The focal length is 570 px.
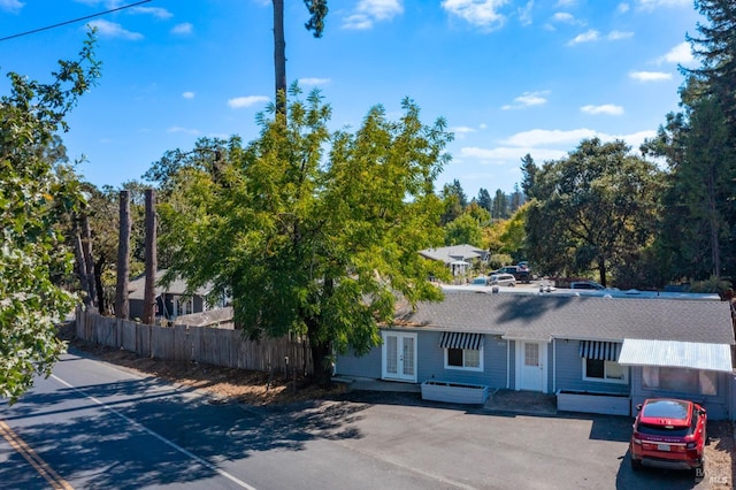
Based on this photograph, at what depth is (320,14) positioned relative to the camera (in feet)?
86.3

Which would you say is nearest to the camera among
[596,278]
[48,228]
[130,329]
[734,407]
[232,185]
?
[48,228]

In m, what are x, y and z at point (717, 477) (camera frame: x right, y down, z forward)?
(7.97, 5.32, 12.91)

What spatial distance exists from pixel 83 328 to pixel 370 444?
86.7 feet

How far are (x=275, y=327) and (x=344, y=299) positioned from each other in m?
2.38

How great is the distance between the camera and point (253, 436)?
53.8 feet

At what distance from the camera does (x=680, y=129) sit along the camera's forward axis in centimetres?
4456

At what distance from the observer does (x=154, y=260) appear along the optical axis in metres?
30.9

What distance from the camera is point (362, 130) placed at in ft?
66.4

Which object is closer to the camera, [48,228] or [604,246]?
[48,228]

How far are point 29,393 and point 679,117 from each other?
4737 cm

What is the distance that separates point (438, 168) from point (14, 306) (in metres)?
17.5

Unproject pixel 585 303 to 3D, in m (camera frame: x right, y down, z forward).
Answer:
(8.58, 2.29, 22.27)

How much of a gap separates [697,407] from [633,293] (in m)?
12.5

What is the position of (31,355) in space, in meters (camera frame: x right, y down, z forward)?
(-4.30, 1.42, 7.23)

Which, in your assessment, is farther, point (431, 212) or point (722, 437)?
point (431, 212)

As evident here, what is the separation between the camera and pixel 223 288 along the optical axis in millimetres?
20312

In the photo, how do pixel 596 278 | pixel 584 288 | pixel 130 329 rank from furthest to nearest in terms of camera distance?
pixel 596 278 > pixel 584 288 > pixel 130 329

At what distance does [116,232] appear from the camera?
141 feet

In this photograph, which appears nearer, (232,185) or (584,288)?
(232,185)

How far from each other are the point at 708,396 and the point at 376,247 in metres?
11.2

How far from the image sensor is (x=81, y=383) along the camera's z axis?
930 inches

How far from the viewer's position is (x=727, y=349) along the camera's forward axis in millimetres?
17078
